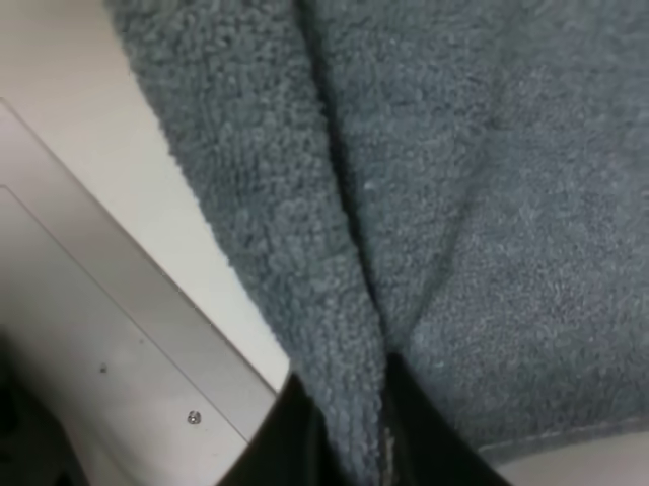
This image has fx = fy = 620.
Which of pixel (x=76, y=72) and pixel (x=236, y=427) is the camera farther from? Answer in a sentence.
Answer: From the camera's viewpoint, the farther of pixel (x=76, y=72) and pixel (x=236, y=427) is pixel (x=236, y=427).
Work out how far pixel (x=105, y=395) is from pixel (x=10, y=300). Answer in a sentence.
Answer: Measured point to point, pixel (x=105, y=395) and pixel (x=10, y=300) are 8.6 centimeters apart.
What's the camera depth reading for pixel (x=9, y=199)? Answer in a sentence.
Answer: Along the camera's viewing axis, pixel (x=9, y=199) is 37.8 centimeters out.
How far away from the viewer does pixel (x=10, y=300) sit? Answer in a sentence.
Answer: Pixel (x=10, y=300) lies at roughly 39.7 centimeters from the camera.
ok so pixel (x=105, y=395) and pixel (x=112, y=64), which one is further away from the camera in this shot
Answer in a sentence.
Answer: Of pixel (x=105, y=395) and pixel (x=112, y=64), the camera is farther from pixel (x=105, y=395).
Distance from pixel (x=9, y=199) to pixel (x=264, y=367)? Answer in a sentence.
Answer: From pixel (x=264, y=367) to pixel (x=9, y=199) it is 24.7 centimeters.
